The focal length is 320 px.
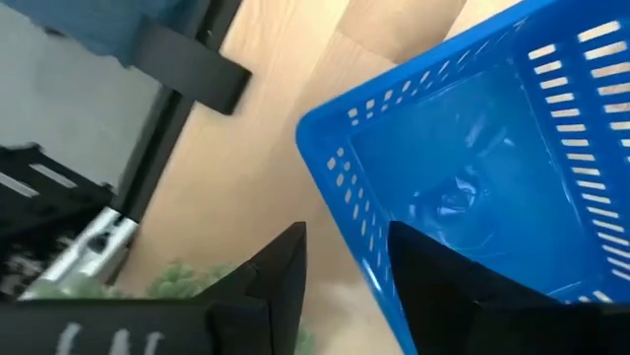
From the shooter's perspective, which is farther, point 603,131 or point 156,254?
point 156,254

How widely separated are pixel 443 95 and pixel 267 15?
0.09 metres

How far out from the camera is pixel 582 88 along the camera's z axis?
12.2 centimetres

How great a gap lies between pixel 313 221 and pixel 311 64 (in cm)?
7.8

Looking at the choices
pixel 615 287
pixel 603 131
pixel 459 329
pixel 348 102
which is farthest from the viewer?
pixel 615 287

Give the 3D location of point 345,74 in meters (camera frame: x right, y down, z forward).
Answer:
(0.013, -0.050, 0.153)

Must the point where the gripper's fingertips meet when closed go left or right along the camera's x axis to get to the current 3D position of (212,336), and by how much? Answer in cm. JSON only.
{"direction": "left", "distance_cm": 2.2}

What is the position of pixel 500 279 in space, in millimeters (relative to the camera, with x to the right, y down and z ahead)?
(38, 21, 66)

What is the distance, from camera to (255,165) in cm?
16.4

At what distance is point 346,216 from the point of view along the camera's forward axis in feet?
0.35

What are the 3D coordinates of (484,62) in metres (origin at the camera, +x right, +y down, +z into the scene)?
(0.072, -0.050, 0.136)

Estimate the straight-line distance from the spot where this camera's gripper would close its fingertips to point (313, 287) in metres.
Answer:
0.08

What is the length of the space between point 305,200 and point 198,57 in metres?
0.09

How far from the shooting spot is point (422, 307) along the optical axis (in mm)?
79

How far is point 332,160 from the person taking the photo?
4.82 inches

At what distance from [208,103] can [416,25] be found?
0.10 meters

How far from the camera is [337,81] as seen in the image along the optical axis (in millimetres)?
154

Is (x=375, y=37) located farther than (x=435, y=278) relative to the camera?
Yes

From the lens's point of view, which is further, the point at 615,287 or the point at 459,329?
the point at 615,287

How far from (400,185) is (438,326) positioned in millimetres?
94

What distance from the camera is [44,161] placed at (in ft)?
1.08

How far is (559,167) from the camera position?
0.15m

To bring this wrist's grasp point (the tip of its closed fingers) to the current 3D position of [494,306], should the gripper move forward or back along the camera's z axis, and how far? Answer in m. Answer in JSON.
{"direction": "back", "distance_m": 0.054}

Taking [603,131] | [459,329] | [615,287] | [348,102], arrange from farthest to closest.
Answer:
1. [615,287]
2. [603,131]
3. [348,102]
4. [459,329]

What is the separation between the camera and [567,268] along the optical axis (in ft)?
0.53

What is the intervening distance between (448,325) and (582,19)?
0.11 meters

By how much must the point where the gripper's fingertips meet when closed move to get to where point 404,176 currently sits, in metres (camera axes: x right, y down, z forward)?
(0.033, -0.020, 0.050)
